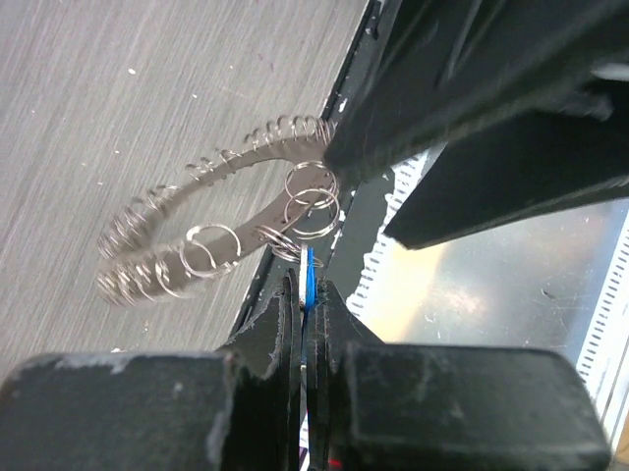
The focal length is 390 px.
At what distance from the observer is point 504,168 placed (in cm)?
12.5

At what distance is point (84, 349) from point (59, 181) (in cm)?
16.5

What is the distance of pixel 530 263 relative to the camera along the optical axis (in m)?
0.517

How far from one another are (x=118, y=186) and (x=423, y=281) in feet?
1.160

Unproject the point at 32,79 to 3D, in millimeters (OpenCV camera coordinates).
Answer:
(-261, -146, 352)

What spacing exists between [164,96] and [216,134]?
0.062m

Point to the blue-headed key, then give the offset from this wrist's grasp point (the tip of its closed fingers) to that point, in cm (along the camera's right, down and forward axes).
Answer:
(309,270), offset (0.1, -0.8, -3.0)

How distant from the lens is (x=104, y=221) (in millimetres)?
373

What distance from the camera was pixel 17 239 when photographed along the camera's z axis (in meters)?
0.354

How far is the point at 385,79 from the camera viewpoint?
4.05 inches

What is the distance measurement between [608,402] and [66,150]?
2.545 ft

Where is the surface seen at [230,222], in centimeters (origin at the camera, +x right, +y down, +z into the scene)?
(-8.9, -1.6, 40.6)

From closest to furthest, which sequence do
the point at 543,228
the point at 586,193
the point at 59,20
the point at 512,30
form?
the point at 512,30 < the point at 586,193 < the point at 59,20 < the point at 543,228

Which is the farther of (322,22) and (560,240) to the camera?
(560,240)

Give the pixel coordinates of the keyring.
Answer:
(197, 250)

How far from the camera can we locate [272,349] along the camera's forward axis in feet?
0.259

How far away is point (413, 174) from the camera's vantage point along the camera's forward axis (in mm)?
461

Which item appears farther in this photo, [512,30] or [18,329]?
[18,329]

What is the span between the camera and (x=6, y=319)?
0.354 m
